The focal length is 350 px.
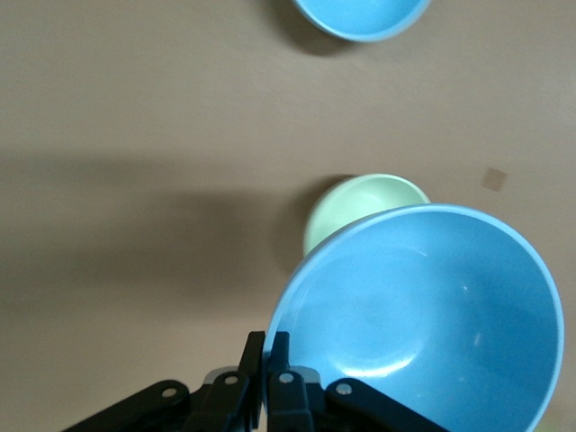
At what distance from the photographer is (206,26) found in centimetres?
29.8

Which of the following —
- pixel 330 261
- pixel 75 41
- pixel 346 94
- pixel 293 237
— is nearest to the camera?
pixel 330 261

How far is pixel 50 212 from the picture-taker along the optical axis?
0.316 m

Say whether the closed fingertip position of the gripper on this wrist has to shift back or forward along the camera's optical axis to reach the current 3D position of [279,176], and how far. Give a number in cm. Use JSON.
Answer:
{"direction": "forward", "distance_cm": 18.8}

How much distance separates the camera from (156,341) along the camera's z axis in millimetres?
378

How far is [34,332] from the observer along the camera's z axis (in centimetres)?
34.6

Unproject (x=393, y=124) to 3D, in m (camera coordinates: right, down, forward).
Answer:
(0.107, -0.099, 0.362)

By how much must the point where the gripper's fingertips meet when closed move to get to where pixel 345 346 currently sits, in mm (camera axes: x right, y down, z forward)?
(39, 4, 17)

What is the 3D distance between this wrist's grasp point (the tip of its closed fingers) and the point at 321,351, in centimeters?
3.0

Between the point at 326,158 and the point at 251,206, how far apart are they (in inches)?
3.56

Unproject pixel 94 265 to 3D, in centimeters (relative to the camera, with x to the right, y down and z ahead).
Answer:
(-19.2, 4.5, 33.9)

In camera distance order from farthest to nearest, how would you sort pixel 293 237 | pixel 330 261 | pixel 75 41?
1. pixel 293 237
2. pixel 75 41
3. pixel 330 261

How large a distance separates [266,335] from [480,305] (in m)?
0.109

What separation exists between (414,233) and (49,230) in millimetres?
323

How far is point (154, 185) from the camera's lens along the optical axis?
0.329 metres

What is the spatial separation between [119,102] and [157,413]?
0.279m

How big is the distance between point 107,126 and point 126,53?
2.51 inches

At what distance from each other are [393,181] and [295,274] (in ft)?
0.740

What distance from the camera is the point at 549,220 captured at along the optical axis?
0.447 metres

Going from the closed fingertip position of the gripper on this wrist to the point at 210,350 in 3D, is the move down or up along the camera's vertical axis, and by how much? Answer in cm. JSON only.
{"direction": "down", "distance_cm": 8.7}

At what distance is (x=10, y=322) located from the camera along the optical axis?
33.8 centimetres

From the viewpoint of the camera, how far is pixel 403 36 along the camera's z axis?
0.336 m

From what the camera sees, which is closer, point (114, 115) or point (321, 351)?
point (321, 351)

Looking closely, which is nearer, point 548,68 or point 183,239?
point 183,239

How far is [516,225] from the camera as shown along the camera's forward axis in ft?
1.434

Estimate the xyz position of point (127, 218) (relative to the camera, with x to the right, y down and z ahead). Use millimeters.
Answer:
(-156, -2, 333)

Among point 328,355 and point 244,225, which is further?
point 244,225
